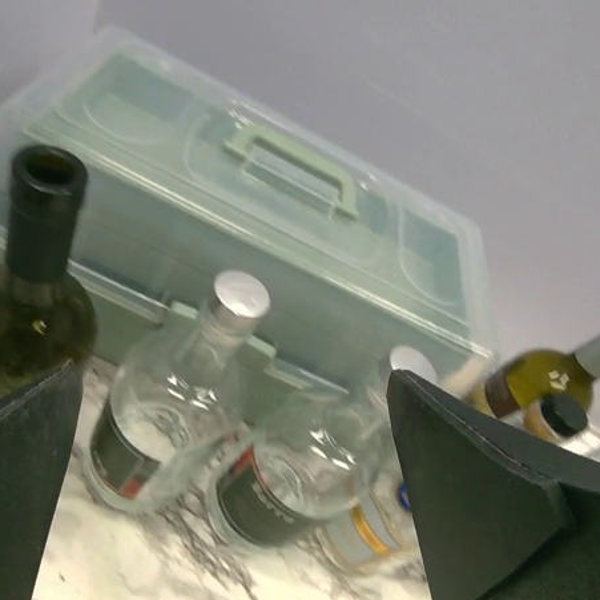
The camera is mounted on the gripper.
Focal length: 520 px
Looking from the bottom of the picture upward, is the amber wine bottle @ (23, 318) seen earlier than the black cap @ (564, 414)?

no

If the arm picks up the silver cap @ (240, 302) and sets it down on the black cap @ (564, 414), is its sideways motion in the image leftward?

no

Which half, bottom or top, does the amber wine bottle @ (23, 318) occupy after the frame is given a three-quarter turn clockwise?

bottom

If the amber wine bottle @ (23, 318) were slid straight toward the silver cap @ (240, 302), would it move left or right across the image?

right

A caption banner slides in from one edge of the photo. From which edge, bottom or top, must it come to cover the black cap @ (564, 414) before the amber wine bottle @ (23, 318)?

bottom

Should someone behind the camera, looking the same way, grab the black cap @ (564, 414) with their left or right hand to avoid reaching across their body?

right

